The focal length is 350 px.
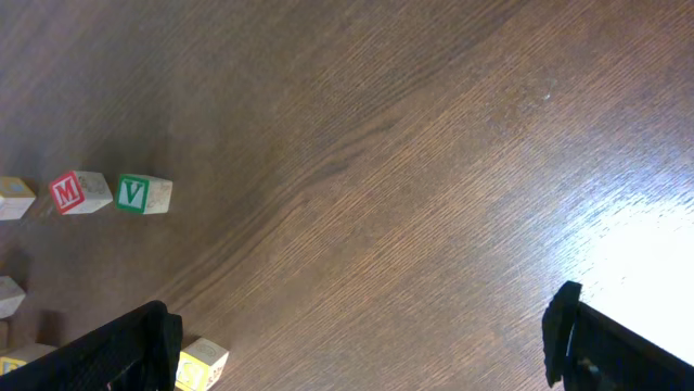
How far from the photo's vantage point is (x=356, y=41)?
293mm

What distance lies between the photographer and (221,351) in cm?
31.1

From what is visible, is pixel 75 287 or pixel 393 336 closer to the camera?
pixel 393 336

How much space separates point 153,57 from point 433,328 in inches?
13.69

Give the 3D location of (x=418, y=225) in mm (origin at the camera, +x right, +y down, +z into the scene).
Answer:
(60, 25, 284)

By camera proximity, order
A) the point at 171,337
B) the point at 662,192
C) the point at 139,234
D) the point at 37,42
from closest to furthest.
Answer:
the point at 171,337
the point at 662,192
the point at 139,234
the point at 37,42

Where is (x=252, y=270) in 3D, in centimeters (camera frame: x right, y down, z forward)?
(-8.1, 6.7, 31.0)

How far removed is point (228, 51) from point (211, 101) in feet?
0.154

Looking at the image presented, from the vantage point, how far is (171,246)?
1.064 feet

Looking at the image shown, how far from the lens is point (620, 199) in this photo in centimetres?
25.6

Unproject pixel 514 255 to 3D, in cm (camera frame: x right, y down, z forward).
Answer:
(13.2, 4.7, 27.0)

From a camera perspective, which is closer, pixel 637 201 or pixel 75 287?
pixel 637 201

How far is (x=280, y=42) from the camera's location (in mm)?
305

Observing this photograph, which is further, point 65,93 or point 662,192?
point 65,93

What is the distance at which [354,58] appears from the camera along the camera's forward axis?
293mm

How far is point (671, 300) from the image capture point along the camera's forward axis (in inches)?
9.86

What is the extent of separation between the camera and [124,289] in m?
0.334

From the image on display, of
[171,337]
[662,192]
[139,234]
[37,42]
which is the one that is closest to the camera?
[171,337]

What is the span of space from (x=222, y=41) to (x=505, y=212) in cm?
28.2

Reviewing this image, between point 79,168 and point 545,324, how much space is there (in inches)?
15.99

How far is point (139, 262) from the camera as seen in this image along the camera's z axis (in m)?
0.331

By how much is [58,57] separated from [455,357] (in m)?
0.466

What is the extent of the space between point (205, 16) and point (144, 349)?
1.050 ft
